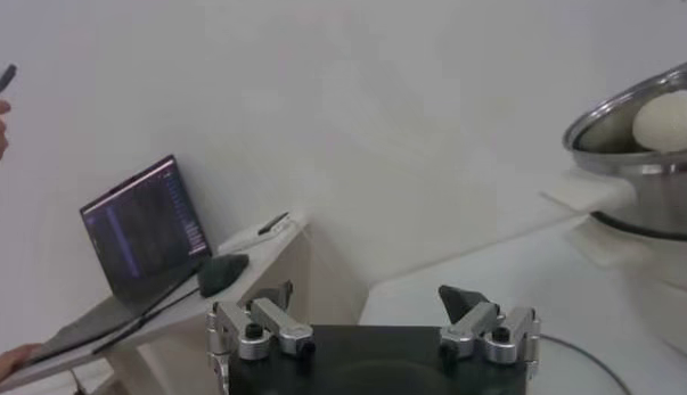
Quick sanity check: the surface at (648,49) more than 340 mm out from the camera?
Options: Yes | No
Yes
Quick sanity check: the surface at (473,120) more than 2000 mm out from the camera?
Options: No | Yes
No
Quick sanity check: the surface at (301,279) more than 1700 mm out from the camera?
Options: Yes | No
No
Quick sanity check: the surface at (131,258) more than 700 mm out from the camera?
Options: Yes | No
Yes
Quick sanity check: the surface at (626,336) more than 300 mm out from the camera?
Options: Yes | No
Yes
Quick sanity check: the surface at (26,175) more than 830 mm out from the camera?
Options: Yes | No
Yes
